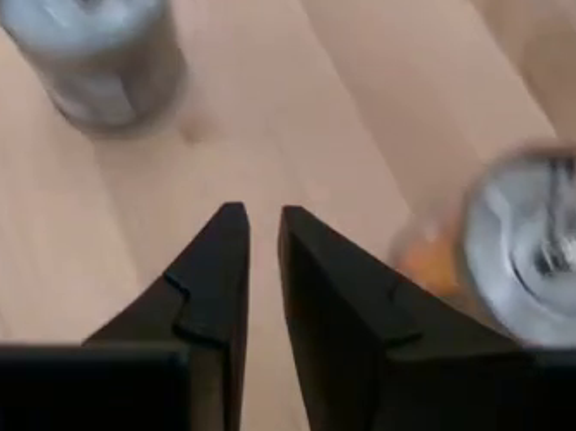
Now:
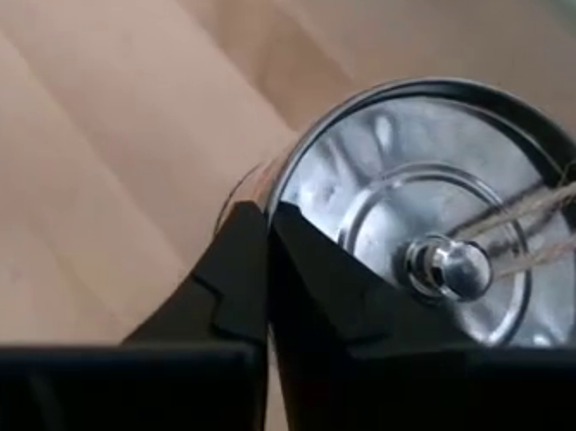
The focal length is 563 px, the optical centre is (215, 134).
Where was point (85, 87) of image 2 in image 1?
[347, 29]
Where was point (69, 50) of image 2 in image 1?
out of view
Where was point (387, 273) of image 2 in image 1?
moved
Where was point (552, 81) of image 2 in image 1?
out of view
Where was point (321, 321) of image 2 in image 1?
on the gripper
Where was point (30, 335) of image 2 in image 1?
hidden
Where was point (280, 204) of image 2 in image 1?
on the gripper
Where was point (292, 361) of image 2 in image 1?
on the gripper
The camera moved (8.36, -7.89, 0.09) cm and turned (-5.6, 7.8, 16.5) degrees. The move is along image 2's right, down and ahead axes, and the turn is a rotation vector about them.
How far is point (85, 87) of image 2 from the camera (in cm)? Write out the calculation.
In image 1: (347, 29)
Lens distortion: small
Without the rotation = (347, 29) rotated by (5.6, -7.8, -16.5) degrees = (228, -49)
Shift in x = 228 - 85 = 143 px
Pixels from centre = 228 - 215 = 13 px
Depth = (focal length × move right - pixels from centre × move ahead) / shift = (563 × 8.36 - 13 × 0.09) / 143 = (4706.68 - 1.17) / 143 = 4705.51 / 143 = 32.9 cm
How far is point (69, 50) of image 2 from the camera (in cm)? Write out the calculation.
In image 1: out of view, so can't triangulate
Estimated depth ≈ 33.3 cm
